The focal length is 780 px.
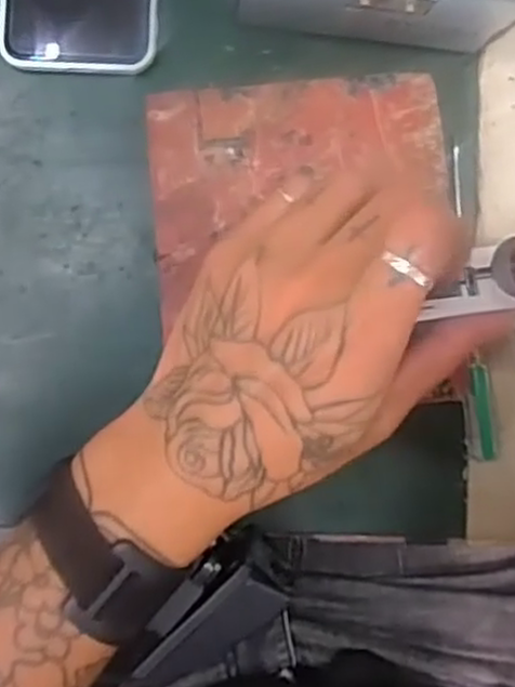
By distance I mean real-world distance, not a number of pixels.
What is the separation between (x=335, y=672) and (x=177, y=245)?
302 mm

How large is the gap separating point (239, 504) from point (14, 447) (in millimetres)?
128

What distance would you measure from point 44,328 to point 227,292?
0.399 ft

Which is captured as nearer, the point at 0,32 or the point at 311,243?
the point at 311,243

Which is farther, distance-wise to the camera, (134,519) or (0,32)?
(0,32)

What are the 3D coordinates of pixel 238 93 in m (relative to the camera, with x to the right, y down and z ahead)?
(-0.008, -0.109, 0.325)

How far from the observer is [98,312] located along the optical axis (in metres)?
0.366

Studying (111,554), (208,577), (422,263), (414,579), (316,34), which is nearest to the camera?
(422,263)

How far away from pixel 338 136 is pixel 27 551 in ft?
0.671

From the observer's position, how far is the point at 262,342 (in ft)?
0.884

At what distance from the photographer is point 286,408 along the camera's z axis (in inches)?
10.71

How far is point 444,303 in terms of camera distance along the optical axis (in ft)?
0.980

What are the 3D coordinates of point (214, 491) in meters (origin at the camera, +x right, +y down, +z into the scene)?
(-0.015, 0.050, 0.288)

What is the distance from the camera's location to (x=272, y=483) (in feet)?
0.951

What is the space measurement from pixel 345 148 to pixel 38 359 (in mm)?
170

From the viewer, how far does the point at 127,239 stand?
36.7 cm

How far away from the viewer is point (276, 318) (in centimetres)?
26.7

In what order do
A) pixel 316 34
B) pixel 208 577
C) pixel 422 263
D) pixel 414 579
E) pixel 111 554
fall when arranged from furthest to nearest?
pixel 414 579
pixel 316 34
pixel 208 577
pixel 111 554
pixel 422 263

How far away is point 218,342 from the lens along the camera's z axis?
0.281 meters

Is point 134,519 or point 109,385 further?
point 109,385

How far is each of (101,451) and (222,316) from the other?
0.072m

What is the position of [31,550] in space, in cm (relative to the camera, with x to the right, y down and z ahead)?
(-8.2, 7.2, 29.8)

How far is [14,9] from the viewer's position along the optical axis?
1.120 ft
